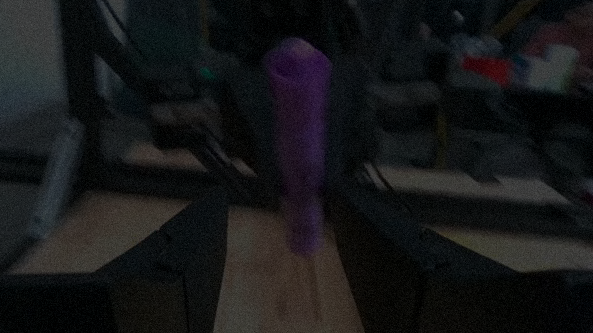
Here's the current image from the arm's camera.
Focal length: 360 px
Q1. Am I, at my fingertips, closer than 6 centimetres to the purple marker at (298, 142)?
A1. Yep

